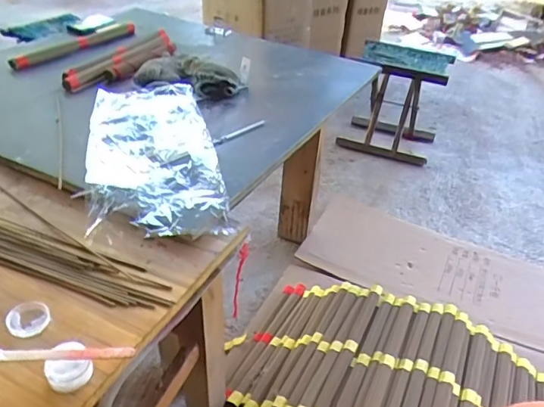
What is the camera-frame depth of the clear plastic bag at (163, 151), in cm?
72.4
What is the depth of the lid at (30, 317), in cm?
47.8
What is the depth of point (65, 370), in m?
0.410
